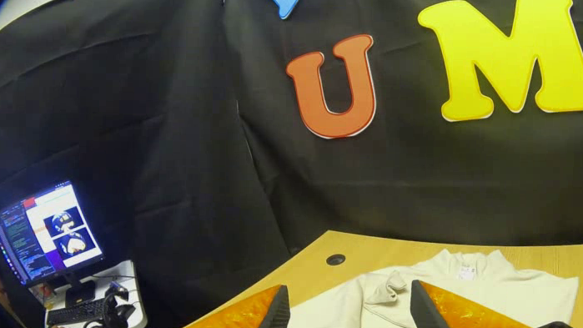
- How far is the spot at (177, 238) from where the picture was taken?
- 962 mm
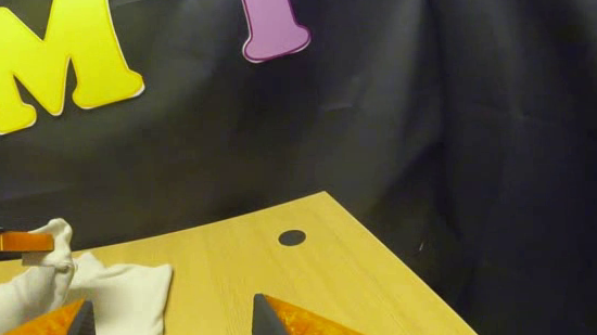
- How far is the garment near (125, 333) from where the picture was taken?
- 426 mm
